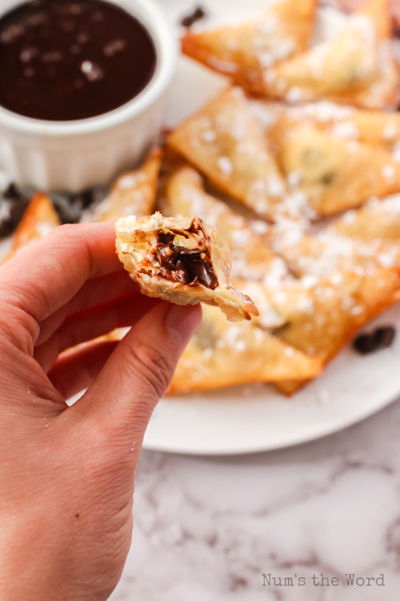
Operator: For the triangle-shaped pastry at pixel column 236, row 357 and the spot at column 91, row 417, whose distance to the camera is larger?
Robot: The triangle-shaped pastry at pixel column 236, row 357 is further away.
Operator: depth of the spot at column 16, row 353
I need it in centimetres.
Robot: About 27.4 centimetres.
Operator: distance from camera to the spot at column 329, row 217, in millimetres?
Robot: Depth: 489 millimetres.
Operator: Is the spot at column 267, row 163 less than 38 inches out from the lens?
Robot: Yes.
